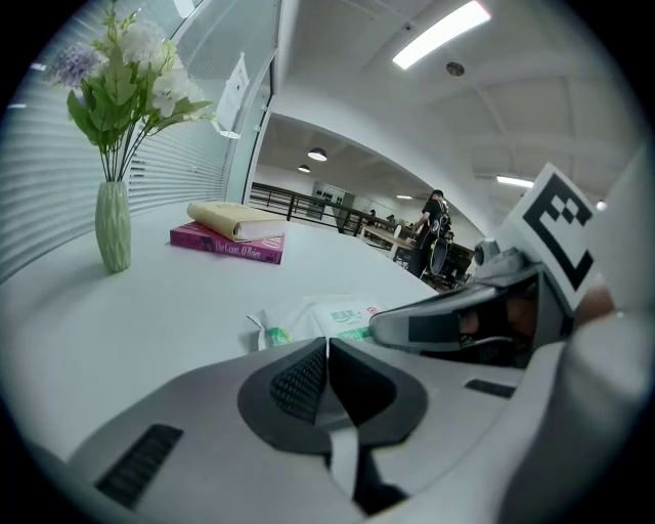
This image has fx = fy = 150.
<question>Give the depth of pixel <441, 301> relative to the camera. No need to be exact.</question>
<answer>9 cm.</answer>
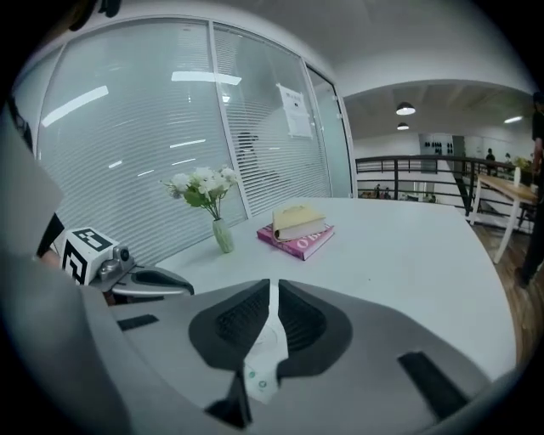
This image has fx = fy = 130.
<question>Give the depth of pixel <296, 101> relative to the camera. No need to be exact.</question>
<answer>92 cm.</answer>
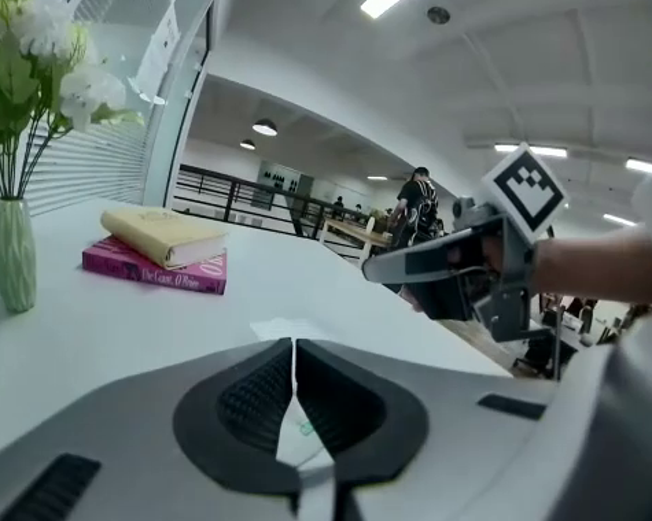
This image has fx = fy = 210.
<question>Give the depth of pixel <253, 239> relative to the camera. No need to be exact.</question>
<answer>69 cm.</answer>
